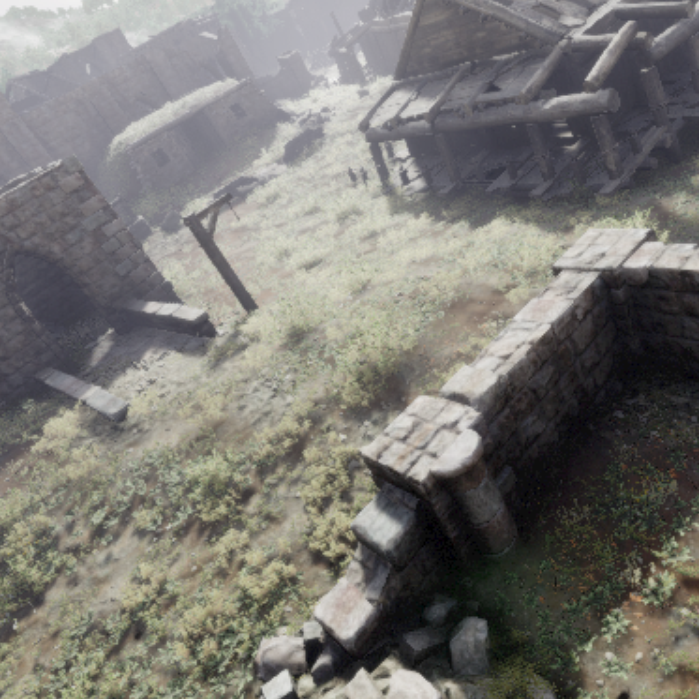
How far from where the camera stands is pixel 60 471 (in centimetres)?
1404

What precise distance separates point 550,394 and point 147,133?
29813 millimetres

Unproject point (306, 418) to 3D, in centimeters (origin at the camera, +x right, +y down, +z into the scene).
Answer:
(-81, 138, 1273)

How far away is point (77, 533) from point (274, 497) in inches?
157

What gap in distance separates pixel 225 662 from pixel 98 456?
648cm

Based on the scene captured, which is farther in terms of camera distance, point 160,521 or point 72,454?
point 72,454

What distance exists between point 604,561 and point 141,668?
6.77 m

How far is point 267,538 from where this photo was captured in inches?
420

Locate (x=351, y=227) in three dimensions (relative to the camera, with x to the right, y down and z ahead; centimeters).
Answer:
(17, -462, 2231)

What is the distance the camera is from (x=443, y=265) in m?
15.5

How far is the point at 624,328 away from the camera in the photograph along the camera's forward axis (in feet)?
31.9

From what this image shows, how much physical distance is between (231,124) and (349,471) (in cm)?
2906

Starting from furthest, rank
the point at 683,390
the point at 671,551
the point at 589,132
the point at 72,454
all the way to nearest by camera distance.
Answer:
the point at 589,132 > the point at 72,454 > the point at 683,390 > the point at 671,551

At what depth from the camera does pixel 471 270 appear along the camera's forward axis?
14.3 metres

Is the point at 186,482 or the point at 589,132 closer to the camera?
the point at 186,482

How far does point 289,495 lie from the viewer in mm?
11292

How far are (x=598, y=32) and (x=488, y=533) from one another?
16.0 metres

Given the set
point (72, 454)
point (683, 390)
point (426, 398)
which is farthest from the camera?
point (72, 454)

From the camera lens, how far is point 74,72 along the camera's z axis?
7581 cm

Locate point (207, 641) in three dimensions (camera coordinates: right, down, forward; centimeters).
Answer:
(-200, 422, 943)

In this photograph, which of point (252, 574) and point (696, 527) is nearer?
point (696, 527)

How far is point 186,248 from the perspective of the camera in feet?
87.8

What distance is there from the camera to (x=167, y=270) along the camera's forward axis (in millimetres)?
25215
